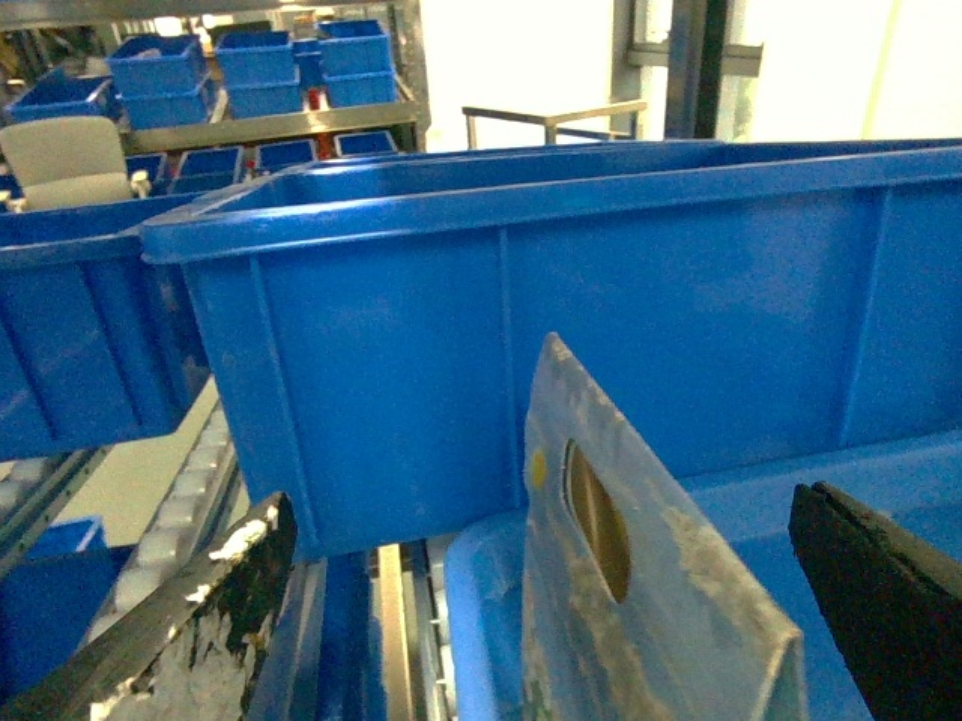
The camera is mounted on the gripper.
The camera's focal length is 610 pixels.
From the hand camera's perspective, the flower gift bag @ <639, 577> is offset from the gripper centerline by 14 mm down.
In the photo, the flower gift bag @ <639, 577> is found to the right of the gripper.
